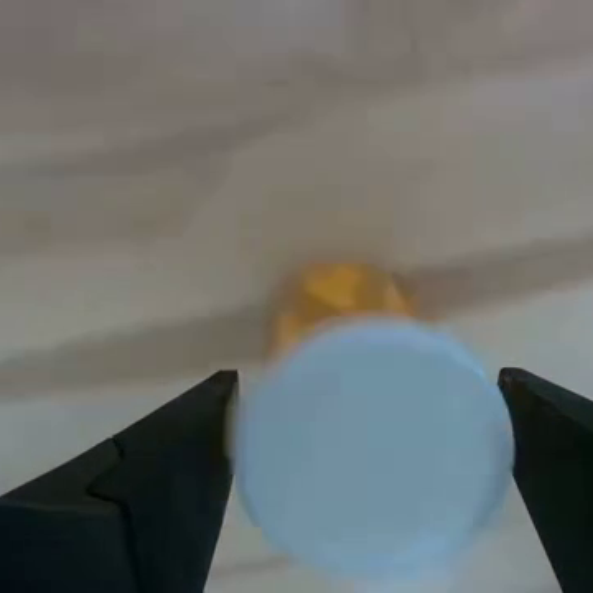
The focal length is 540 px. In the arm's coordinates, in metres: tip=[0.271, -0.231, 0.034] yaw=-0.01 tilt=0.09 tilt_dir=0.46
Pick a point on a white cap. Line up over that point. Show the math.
White cap: at (374, 429)
Where the gripper would land: (369, 395)
Error right in the image ≈ -0.004 m
Error up in the image ≈ 0.009 m (measured parallel to the ground, though from here the point appears below the landing spot)
Image right, in the arm's axes = (cos(yaw), sin(yaw)) = (cos(-0.01), sin(-0.01)) = (1.000, -0.010)
Image up, in the arm's axes = (-sin(yaw), cos(yaw)) = (0.010, 1.000)
Move = error right × image right + error up × image up = -0.004 × (1.000, -0.010) + 0.009 × (0.010, 1.000) = (-0.004, 0.009) m
Goal = tip + move = (0.271, -0.231) + (-0.004, 0.009) = (0.267, -0.222) m
Length of the move = √((-0.004)² + 0.009²) = 0.010 m
Lined up to begin with (within 0.02 m)? 0.010 < 0.02, so yes
